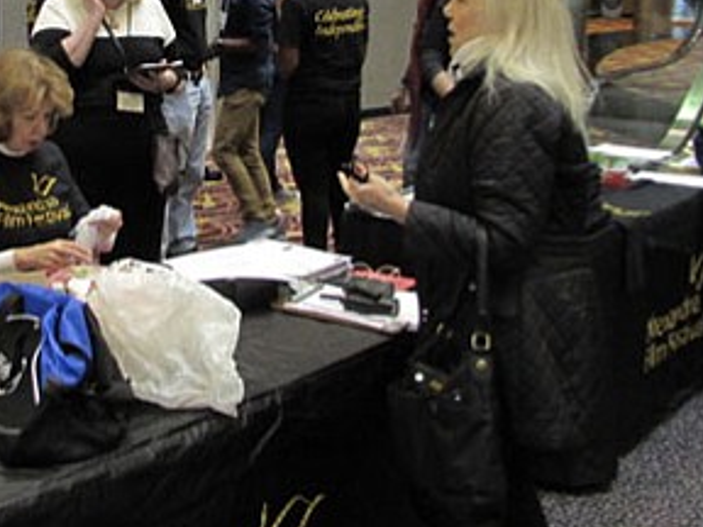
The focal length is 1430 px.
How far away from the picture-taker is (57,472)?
1.95 metres

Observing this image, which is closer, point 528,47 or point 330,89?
point 528,47

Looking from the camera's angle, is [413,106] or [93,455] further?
[413,106]

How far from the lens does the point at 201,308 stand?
2344mm

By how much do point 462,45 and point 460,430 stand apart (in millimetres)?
700

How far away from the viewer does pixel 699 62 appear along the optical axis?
784 cm

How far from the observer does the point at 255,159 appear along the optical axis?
690 centimetres

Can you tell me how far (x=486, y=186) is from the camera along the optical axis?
250 centimetres

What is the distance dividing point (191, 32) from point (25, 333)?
365 cm

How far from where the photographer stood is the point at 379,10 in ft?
40.5

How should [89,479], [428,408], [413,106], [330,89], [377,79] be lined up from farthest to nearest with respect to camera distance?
[377,79]
[413,106]
[330,89]
[428,408]
[89,479]

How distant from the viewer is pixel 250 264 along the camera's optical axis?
125 inches

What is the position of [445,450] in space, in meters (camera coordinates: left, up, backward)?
(-0.16, -0.32, -2.50)

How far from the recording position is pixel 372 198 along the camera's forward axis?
8.72 feet

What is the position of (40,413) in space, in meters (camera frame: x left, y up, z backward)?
(0.43, -0.21, -1.95)

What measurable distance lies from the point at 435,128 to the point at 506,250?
0.94 ft

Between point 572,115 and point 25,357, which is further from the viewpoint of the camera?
point 572,115

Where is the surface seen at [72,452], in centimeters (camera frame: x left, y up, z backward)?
(39, -27, -198)

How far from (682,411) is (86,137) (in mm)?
2158

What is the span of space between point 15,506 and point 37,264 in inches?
35.8

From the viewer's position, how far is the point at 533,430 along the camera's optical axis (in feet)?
8.41

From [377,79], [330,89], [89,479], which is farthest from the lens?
[377,79]

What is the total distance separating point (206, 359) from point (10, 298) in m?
0.34
